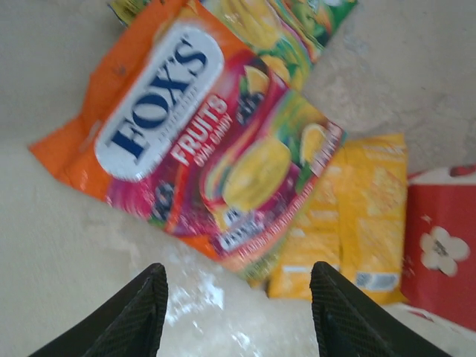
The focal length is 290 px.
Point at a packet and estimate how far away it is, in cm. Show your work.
Pixel: (189, 137)
Endpoints: (98, 66), (289, 223)
Apparent span = sqrt((289 - 98)**2 + (223 - 66)**2) = 247 px
Actual span ~ 15.3 cm
Depth = focal length * actual span / apparent span = 290 * 15.3 / 247 = 18.0 cm
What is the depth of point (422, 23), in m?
0.32
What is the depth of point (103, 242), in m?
0.18
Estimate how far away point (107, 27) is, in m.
0.18
